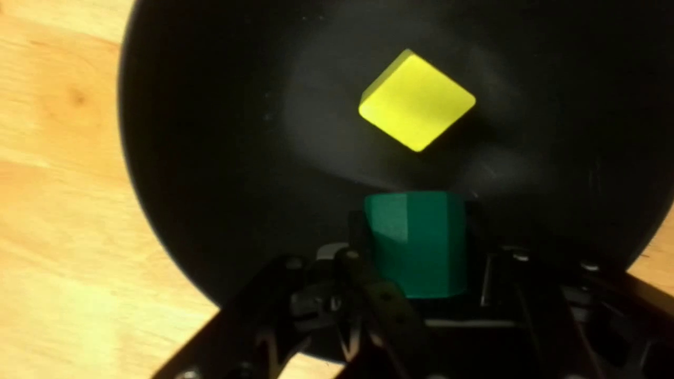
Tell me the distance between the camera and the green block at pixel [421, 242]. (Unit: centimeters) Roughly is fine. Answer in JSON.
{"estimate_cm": 13}

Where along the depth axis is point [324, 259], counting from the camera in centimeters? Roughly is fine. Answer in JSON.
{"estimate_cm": 13}

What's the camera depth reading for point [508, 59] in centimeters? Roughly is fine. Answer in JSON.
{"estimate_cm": 15}

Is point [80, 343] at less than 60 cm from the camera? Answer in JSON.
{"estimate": true}

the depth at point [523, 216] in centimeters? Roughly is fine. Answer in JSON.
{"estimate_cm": 16}

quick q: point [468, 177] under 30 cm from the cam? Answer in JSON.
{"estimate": true}

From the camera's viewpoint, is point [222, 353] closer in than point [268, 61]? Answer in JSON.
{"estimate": true}

